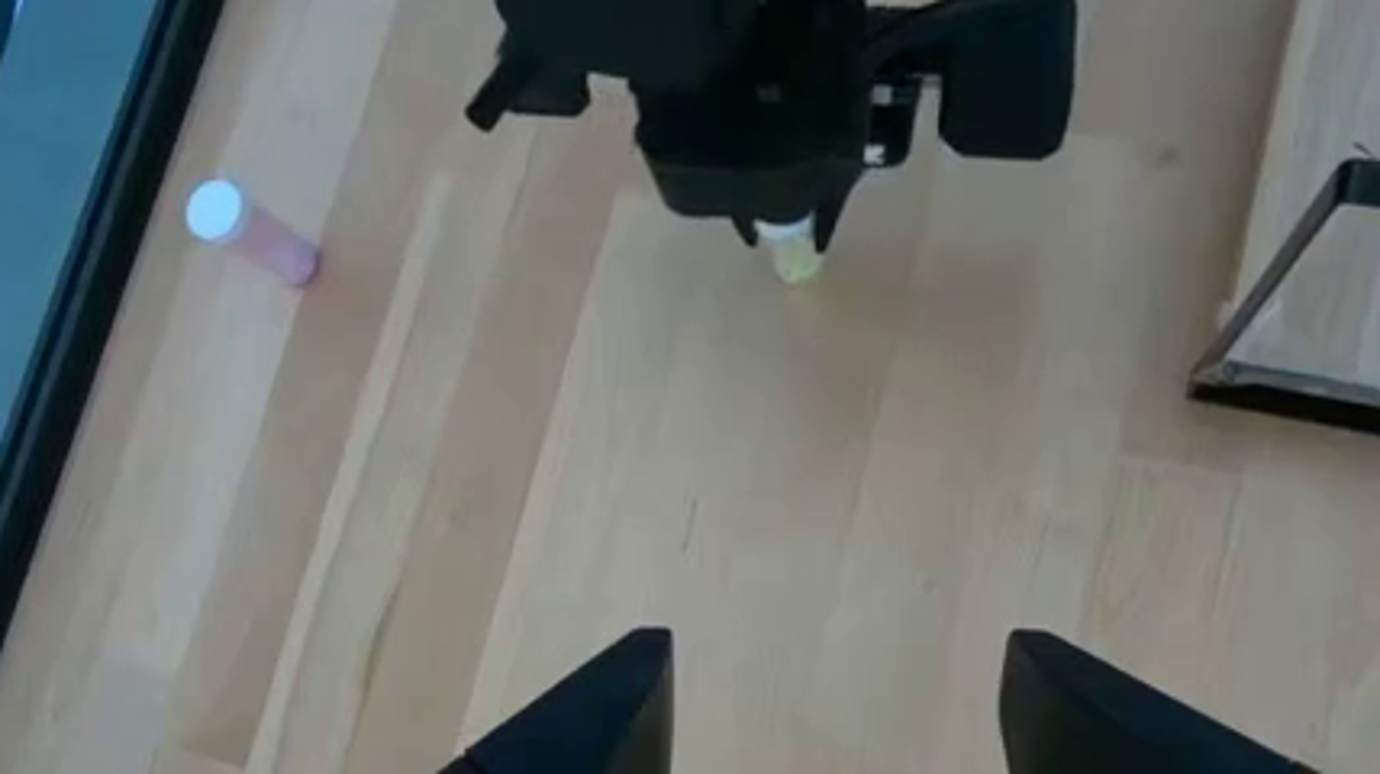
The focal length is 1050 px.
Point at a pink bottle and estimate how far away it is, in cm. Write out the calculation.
Pixel: (227, 217)
Opposite edges: (190, 197), (316, 262)
Apparent span = √((316 - 190)² + (262 - 197)²) = 142 px
Physical span ≈ 6.2 cm
Distance from the camera = focal length · physical span / apparent span = 1050 · 6.2 / 142 = 45.8 cm
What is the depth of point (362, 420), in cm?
48.0
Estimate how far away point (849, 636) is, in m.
0.419
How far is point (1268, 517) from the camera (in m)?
0.397
